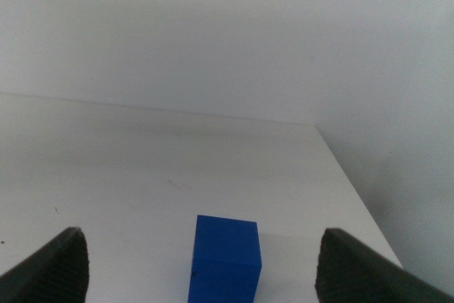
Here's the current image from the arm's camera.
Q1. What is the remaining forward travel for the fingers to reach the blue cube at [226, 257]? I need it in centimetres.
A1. about 12.4 centimetres

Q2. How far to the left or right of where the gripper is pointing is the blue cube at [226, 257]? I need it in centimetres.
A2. right 2.4 centimetres

